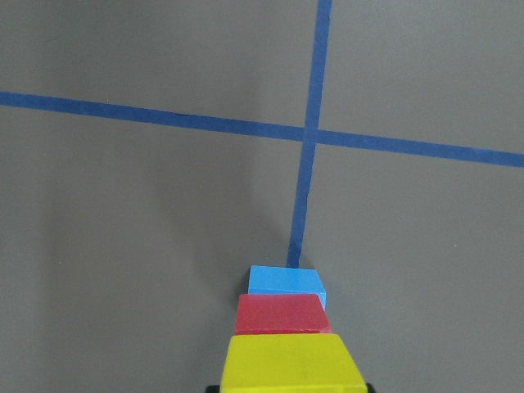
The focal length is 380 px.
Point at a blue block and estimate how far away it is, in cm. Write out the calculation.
Location: (268, 280)
Opposite edges: (250, 275), (324, 289)
Size in the image = sqrt((324 - 250)**2 + (289 - 275)**2) = 75 px
Physical size ~ 5.3 cm
Depth = focal length * physical size / size in the image = 380 * 5.3 / 75 = 26.9 cm
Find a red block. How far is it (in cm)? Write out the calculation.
Location: (264, 314)
Opposite edges: (237, 314), (326, 314)
Size in the image = 326 - 237 = 89 px
Physical size ~ 4.8 cm
Depth = focal length * physical size / size in the image = 380 * 4.8 / 89 = 20.5 cm
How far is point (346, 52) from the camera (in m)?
0.270
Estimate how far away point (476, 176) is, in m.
0.282
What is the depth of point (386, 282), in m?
0.292
